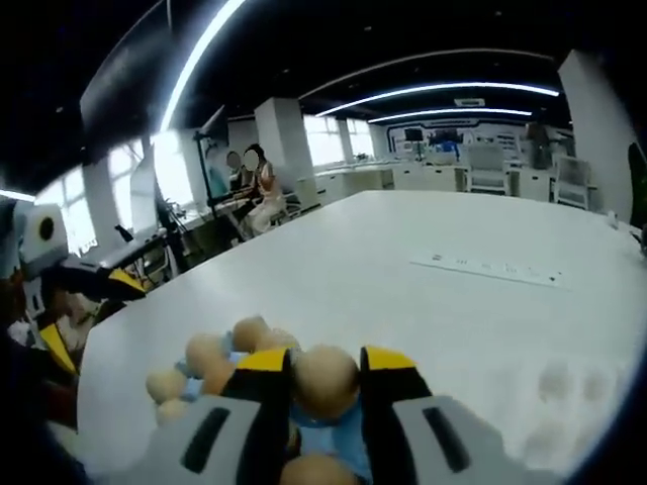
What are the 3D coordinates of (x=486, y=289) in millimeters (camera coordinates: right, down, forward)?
(202, 50, 208)

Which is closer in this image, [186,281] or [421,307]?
[421,307]

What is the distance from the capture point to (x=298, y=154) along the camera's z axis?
3988 mm

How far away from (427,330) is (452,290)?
78mm

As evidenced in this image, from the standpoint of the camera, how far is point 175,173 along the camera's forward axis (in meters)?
3.190

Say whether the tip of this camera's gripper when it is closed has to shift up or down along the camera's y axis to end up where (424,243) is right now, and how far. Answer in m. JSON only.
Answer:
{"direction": "up", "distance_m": 0.068}

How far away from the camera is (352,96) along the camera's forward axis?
414.2 cm

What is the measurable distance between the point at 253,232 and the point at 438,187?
6.668 feet

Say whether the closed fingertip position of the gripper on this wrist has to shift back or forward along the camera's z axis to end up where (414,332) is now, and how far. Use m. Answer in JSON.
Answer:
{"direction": "forward", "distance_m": 0.058}

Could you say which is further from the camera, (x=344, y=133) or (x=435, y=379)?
(x=344, y=133)

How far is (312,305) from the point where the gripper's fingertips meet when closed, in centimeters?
14.0

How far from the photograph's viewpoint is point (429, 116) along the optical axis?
4.896 meters

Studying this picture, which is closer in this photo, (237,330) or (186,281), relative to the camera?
(237,330)

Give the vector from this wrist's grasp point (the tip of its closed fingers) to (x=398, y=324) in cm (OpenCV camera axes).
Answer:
(6.4, 2.3, 7.5)

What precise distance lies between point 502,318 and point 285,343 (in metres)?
0.219

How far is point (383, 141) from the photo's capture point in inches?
224.18

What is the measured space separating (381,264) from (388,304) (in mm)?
100

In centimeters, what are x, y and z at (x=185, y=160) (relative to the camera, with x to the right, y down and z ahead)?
(-283.5, -181.1, 330.3)

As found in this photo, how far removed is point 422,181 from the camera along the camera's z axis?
7.153 ft

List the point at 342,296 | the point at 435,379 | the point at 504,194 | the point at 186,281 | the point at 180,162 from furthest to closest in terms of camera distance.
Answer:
the point at 180,162
the point at 504,194
the point at 186,281
the point at 342,296
the point at 435,379

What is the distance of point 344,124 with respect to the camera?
17.408 ft

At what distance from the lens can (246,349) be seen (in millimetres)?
157

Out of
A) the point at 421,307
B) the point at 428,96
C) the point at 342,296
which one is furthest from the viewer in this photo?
the point at 428,96

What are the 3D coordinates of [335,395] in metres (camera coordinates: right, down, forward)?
(0.004, 0.066, 0.080)

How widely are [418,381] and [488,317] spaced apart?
0.174 meters

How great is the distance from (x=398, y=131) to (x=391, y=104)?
0.898 m

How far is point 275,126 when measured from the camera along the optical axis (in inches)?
139.00
